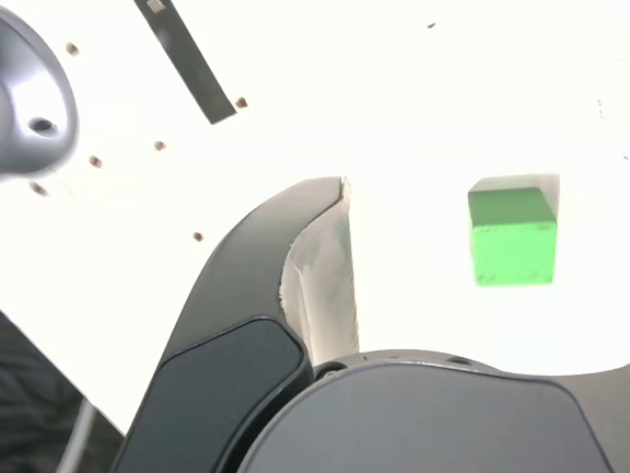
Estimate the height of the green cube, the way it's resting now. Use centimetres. 3.9 cm
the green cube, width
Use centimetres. 4.0 cm
